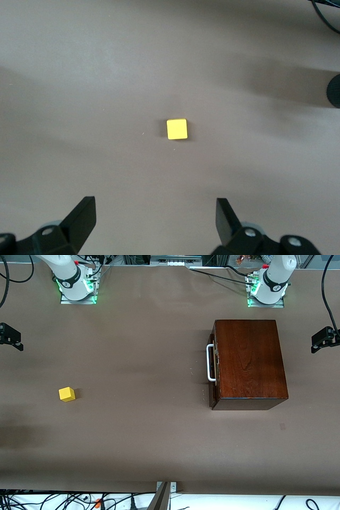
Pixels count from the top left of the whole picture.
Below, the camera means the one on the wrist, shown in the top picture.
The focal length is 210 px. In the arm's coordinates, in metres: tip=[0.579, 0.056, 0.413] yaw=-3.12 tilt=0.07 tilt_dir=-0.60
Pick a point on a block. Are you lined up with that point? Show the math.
Block: pixel (176, 129)
Spot straight below the gripper: (174, 138)
Offset right in the image ≈ 0.007 m
Offset up in the image ≈ 0.030 m
Image right, in the arm's axes = (cos(yaw), sin(yaw)) = (cos(-3.12), sin(-3.12)) = (-1.000, -0.022)
Image up, in the arm's axes = (-sin(yaw), cos(yaw)) = (0.022, -1.000)
Move = offset right × image right + offset up × image up = 0.007 × (-1.000, -0.022) + 0.030 × (0.022, -1.000) = (-0.006, -0.030) m
Goal = tip + move = (0.579, 0.056) + (-0.006, -0.030) = (0.573, 0.026) m
Length of the move = √((-0.006)² + (-0.030)²) = 0.031 m
Lined up (within 0.02 m)? 0.031 ≥ 0.02, so no
